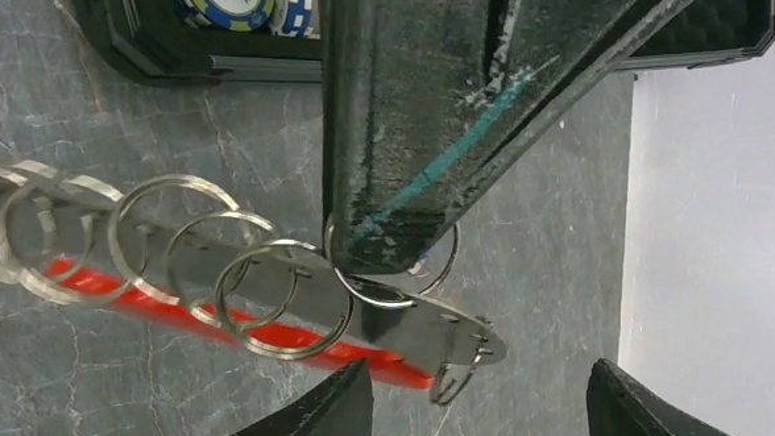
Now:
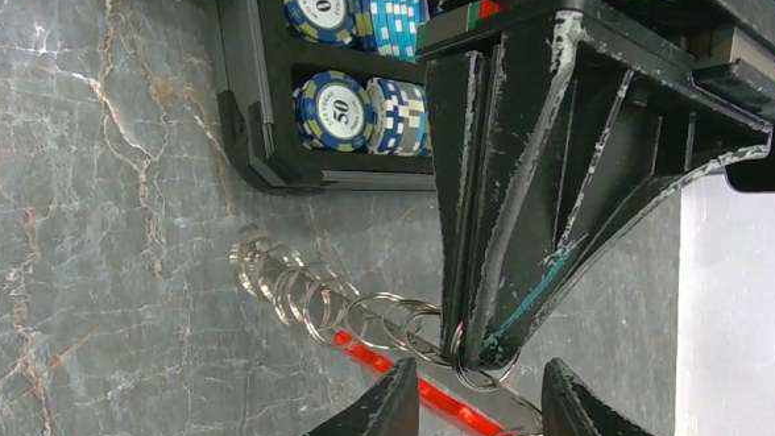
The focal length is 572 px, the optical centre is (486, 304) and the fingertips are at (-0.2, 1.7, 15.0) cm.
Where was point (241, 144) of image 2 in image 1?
[99, 17]
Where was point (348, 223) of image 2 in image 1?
[257, 122]
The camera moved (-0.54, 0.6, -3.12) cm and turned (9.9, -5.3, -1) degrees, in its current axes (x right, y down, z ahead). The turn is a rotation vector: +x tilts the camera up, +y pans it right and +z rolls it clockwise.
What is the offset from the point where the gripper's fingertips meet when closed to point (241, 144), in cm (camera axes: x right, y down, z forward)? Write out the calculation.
Same point in image 1: (99, 17)
Lens distortion: small
With the camera's turn undone = (99, 17) rotated by (-9.9, 5.3, 1) degrees = (197, 138)
Shift in x = 197 − 241 = -44 px
Pixels from centre = 197 − 486 = -289 px
Depth = (focal length × move right − pixels from centre × move ahead) / shift = (572 × (-0.54) − (-289) × (-3.12)) / (-44) = (-308.88 − 901.68) / (-44) = -1210.56 / (-44) = 27.5 cm
Right of the camera = (x − centre x) × depth / focal length = (241 − 486) × 27.5 / 572 = -11.8 cm
Down from the camera = (y − centre y) × depth / focal length = (144 − 304) × 27.5 / 572 = -7.7 cm
Offset = (right, down, depth) − fingertips = (-11.8, -7.7, 27.5) − (-0.2, 1.7, 15.0) = (-11.6, -9.4, 12.5) cm
Between the fingers? no
